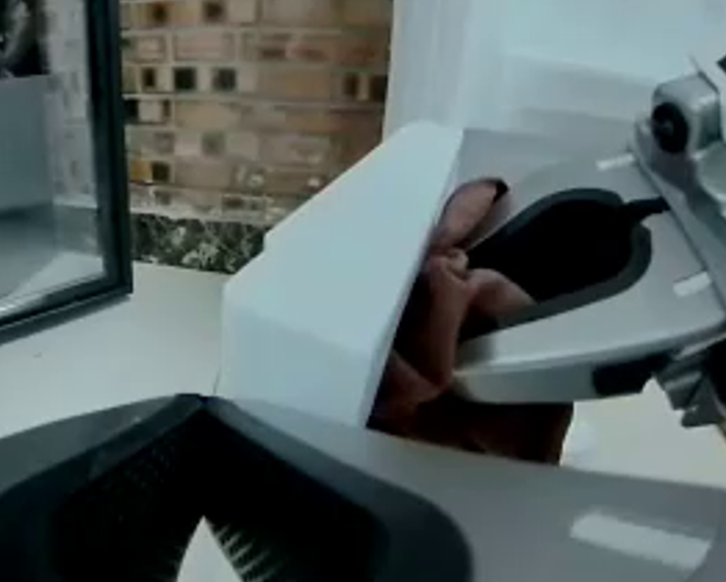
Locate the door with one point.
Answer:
(322, 292)

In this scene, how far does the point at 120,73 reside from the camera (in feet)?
1.530

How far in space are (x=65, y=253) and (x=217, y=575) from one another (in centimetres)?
52.0

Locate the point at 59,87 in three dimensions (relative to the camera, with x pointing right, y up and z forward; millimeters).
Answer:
(-414, 282, 430)

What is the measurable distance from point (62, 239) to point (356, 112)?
1.792 feet

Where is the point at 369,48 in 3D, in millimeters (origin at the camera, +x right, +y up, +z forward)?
(34, 389, 631)

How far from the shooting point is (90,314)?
0.623 metres

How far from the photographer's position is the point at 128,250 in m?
0.622

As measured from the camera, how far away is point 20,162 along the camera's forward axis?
432mm

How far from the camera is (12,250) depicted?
47.8 centimetres

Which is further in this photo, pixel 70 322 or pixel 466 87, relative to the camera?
pixel 70 322

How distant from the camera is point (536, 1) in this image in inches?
11.45

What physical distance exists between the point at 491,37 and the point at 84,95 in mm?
538

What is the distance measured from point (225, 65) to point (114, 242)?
36.7 cm

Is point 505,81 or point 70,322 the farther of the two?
point 70,322

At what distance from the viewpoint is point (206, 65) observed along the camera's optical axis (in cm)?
61.1

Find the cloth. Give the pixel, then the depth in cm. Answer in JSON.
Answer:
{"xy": [444, 331], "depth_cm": 15.0}

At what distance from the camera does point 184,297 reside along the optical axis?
28.46 inches

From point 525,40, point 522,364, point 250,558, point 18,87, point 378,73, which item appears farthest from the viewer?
point 378,73
